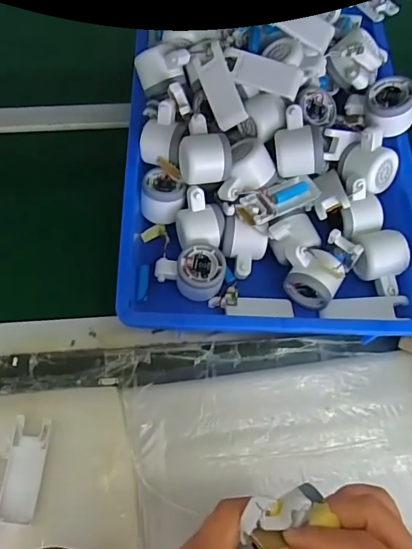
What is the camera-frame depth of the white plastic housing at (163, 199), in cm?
60.2
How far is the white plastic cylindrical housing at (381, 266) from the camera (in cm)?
56.0
